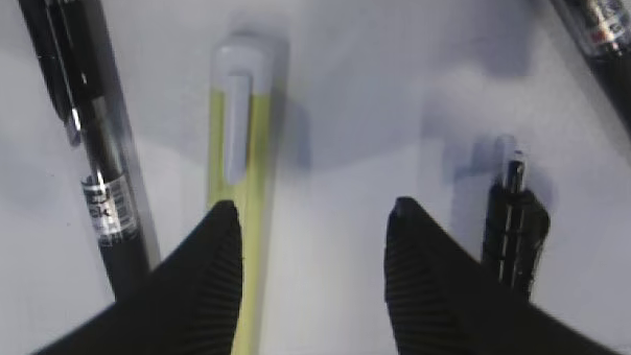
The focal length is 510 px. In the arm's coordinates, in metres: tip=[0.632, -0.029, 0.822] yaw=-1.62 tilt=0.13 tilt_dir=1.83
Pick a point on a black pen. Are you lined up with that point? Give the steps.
Black pen: pixel (592, 12)
Where the gripper would land: (319, 158)
Offset right in the picture ≈ 0.060 m
Offset up in the picture ≈ 0.045 m
Picture right, in the arm's axes = (cos(yaw), sin(yaw)) = (cos(-1.62), sin(-1.62)) = (-0.049, -0.999)
Picture up, in the arm's axes = (-sin(yaw), cos(yaw)) = (0.999, -0.049)
Move = offset right * picture right + offset up * picture up = 0.060 * (-0.049, -0.999) + 0.045 * (0.999, -0.049) = (0.042, -0.062) m
New position = tip + move = (0.632, -0.029) + (0.042, -0.062) = (0.674, -0.091) m
Distance to move = sqrt(0.042^2 + (-0.062)^2) = 0.075 m
Lined up (within 0.02 m)? 0.075 >= 0.02, so no
